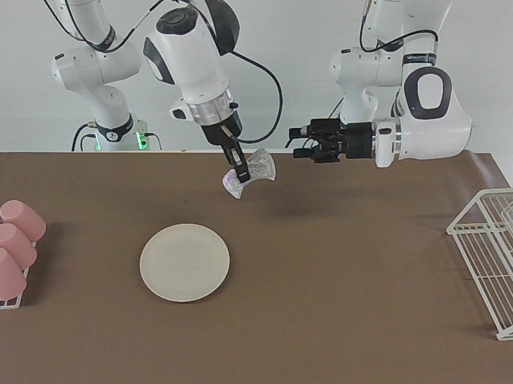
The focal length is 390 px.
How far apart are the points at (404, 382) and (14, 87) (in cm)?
187.6
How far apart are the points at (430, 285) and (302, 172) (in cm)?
48.4
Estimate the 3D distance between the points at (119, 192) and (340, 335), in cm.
72.8
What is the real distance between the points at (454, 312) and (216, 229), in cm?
63.1
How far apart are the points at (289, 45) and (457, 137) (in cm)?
107.5
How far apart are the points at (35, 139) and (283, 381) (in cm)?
175.0
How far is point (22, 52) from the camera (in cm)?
159.6
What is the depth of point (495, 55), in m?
1.689
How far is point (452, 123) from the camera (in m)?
0.745
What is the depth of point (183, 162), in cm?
122.3
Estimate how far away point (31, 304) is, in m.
0.932
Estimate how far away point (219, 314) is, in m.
0.926
